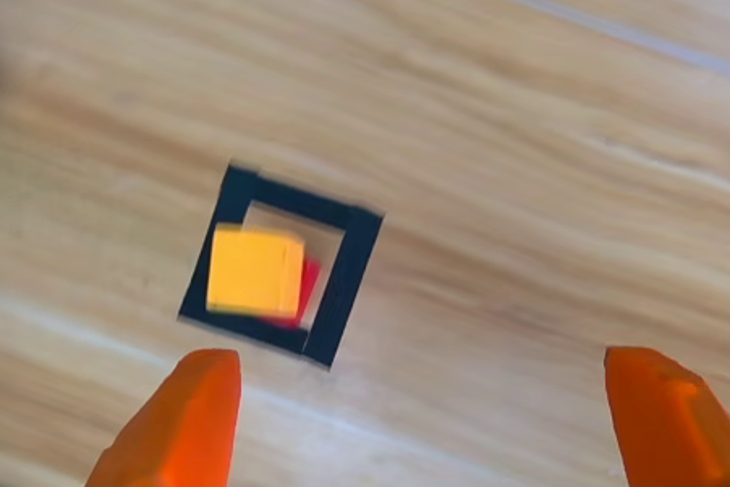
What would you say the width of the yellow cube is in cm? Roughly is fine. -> 4
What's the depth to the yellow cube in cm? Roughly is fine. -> 32
